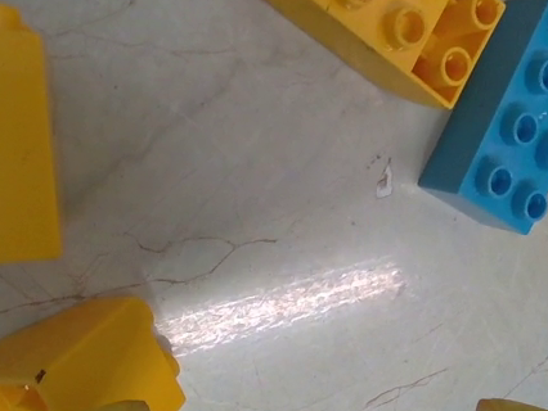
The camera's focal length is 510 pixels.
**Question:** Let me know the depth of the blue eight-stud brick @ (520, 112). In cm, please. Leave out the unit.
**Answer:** 13.3

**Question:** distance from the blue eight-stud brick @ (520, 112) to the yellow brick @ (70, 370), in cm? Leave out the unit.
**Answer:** 12.5

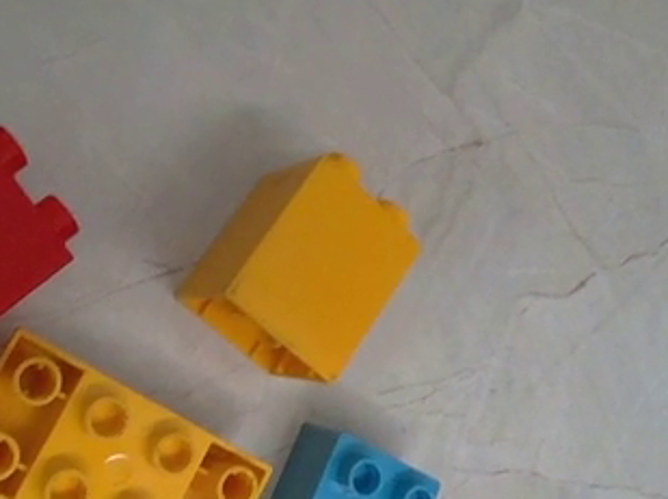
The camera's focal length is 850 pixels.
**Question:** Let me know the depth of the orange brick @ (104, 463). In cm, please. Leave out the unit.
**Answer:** 16.6

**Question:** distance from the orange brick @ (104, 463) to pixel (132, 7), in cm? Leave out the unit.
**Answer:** 10.3

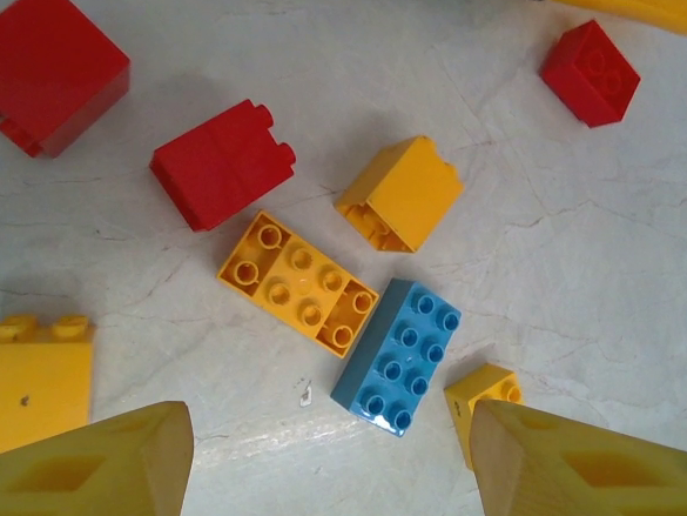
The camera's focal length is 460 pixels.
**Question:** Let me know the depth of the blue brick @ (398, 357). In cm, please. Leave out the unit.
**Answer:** 20.5

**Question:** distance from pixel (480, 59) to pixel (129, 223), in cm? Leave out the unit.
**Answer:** 19.2

